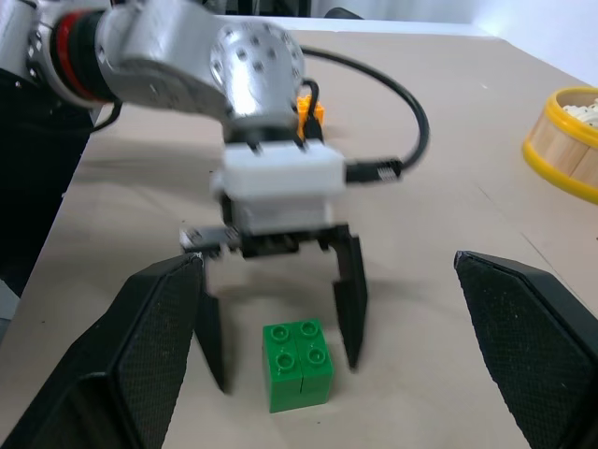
Relative to the camera, the surface at (422,390) sits at a depth of 20.2cm.
The surface at (478,183) is at a depth of 36.8cm.
In this image, the depth of the surface at (204,364) is roughly 20.3cm.
A string stretched from the surface at (220,382) to the surface at (204,364) would measure 1.4cm.
